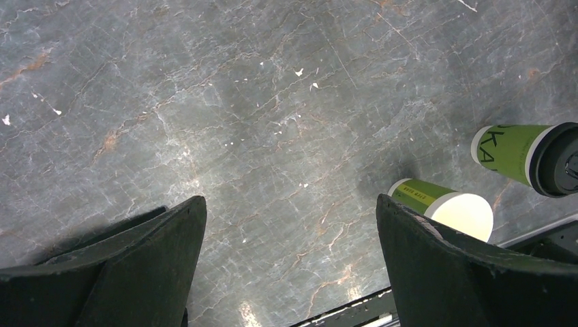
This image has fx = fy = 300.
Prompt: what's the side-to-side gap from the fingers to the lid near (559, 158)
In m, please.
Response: 0.293 to the right

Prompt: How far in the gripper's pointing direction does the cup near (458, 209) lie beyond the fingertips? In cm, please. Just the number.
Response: 8.4

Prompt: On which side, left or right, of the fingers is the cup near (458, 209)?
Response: right

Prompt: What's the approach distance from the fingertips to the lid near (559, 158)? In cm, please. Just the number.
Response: 12.5

